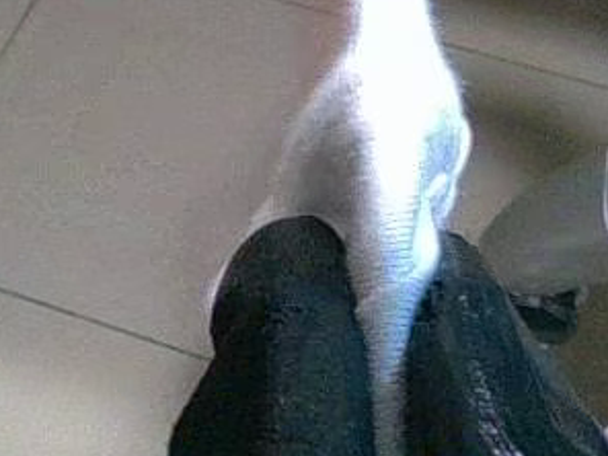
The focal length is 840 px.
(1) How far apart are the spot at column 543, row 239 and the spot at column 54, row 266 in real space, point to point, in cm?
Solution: about 61.9 cm
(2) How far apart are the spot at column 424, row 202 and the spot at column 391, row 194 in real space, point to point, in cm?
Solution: about 0.4 cm
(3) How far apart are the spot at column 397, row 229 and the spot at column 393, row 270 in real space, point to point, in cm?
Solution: about 0.4 cm
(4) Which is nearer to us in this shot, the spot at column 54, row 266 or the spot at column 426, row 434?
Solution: the spot at column 426, row 434
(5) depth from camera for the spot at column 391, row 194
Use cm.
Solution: about 7.9 cm
